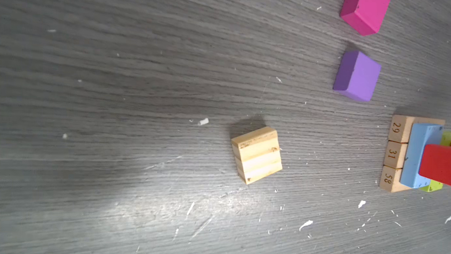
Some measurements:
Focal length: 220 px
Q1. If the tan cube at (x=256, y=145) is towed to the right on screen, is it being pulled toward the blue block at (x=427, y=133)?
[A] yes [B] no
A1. A

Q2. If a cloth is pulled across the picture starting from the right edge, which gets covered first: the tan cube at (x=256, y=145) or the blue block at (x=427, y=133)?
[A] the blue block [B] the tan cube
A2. A

